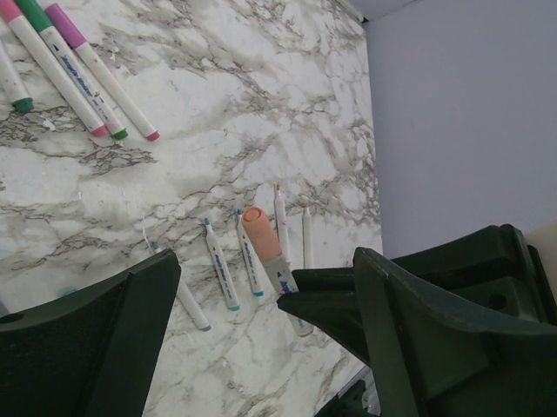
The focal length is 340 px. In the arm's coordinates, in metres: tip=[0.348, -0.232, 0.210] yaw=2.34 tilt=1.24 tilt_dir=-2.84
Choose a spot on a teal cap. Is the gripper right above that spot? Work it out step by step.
Teal cap: at (43, 21)
Where the gripper would land: (75, 256)
Offset right in the picture ≈ -0.038 m
Offset up in the picture ≈ 0.172 m
Picture right, in the arm's axes = (cos(yaw), sin(yaw)) = (cos(2.34), sin(2.34)) = (-0.696, 0.718)
Picture up, in the arm's axes = (-sin(yaw), cos(yaw)) = (-0.718, -0.696)
Move = offset right × picture right + offset up × picture up = -0.038 × (-0.696, 0.718) + 0.172 × (-0.718, -0.696) = (-0.097, -0.147) m
New position = tip + move = (0.348, -0.232) + (-0.097, -0.147) = (0.251, -0.379) m
Distance to move = √((-0.097)² + (-0.147)²) = 0.176 m
Lined up (within 0.02 m)? 0.176 ≥ 0.02, so no
